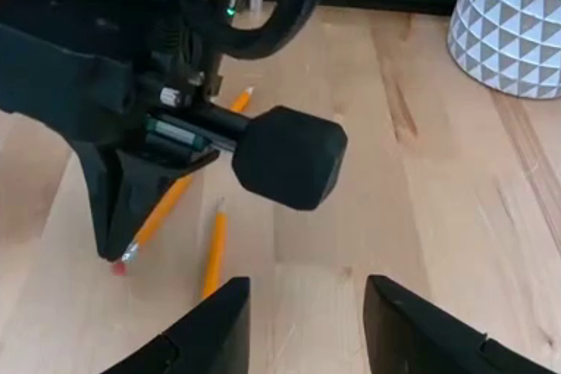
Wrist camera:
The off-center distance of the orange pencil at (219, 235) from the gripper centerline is 4.0 cm to the left.
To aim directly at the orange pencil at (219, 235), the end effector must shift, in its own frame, down.
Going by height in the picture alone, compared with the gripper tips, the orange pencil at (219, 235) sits higher.
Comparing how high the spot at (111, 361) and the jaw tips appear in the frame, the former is lower.
